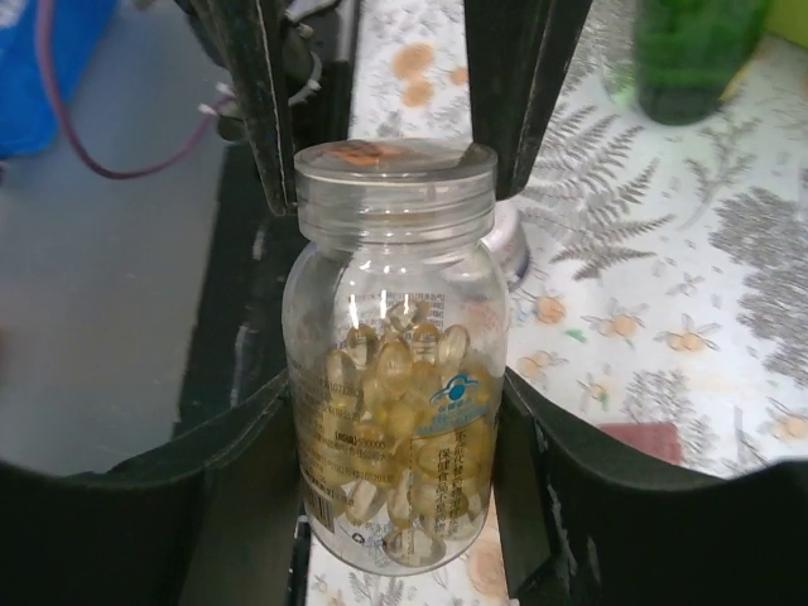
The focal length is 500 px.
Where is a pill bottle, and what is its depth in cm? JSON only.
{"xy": [397, 291], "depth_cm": 9.0}
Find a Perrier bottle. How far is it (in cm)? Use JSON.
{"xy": [695, 44], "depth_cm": 26.6}
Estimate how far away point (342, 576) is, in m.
0.297
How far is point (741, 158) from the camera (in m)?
0.302
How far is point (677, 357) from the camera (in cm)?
27.4
